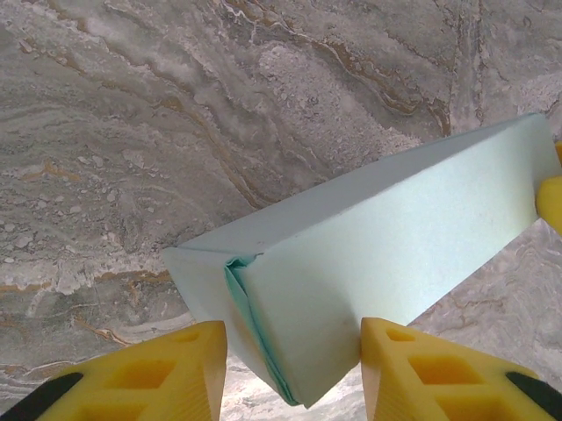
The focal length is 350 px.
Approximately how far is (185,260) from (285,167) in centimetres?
10.1

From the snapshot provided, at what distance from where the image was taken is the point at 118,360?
0.227 ft

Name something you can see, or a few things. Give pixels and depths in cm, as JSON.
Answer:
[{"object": "box", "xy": [395, 228], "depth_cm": 10.2}]

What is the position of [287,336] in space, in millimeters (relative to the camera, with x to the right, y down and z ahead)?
(1, 30, 83)

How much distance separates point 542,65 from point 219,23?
1.122ft

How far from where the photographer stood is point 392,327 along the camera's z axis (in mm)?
83

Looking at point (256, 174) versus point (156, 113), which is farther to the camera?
point (256, 174)

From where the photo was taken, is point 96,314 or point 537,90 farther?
point 537,90

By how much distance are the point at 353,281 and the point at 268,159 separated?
11.9cm

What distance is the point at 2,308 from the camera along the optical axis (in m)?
0.14

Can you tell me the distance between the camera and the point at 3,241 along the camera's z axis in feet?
0.46

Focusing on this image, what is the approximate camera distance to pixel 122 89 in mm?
164

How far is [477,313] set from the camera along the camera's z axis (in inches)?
10.94

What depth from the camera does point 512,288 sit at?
0.991 feet

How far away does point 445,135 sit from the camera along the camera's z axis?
0.27 metres

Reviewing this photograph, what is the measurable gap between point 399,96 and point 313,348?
0.22 m

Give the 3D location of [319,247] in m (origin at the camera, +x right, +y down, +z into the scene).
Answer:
(0.009, 0.009, 0.088)
